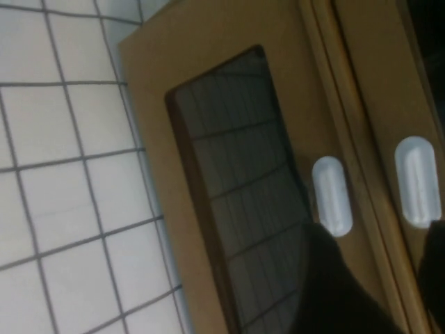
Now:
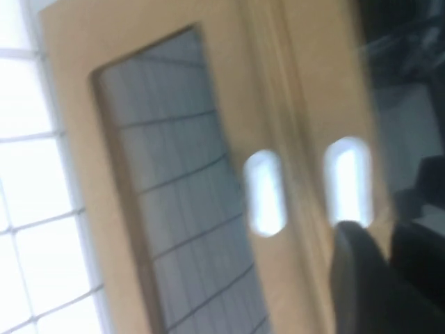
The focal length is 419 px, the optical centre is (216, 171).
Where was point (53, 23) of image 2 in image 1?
[131, 52]
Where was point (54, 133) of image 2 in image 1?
[135, 149]
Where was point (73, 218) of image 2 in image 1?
[153, 223]
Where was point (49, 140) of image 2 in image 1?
[131, 155]
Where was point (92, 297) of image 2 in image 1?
[172, 296]
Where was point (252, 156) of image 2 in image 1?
[316, 162]
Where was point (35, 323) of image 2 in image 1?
[123, 320]
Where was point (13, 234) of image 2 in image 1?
[104, 239]
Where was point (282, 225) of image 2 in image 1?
[350, 226]
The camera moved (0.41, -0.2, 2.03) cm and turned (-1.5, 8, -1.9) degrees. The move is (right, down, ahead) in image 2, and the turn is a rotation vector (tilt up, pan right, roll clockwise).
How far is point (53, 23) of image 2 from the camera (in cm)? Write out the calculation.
Match in image 1: (131, 52)
Lens distortion: small
Corrected for the turn = (131, 52) rotated by (1.5, -8, 1.9) degrees = (71, 31)
Disparity in x = 71 − 53 = 18 px
Pixels from centre = 71 − 216 = -145 px
Depth = (focal length × move right − pixels from centre × move ahead) / disparity = (419 × 0.41 − (-145) × 2.03) / 18 = (171.79 − (-294.35)) / 18 = 466.14 / 18 = 25.9 cm
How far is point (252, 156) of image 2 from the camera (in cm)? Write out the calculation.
Match in image 1: (316, 162)
Lens distortion: small
Corrected for the turn = (316, 162) rotated by (1.5, -8, 1.9) degrees = (256, 154)
Disparity in x = 256 − 252 = 4 px, too small to triangulate
Depth ≈ 20.3 cm
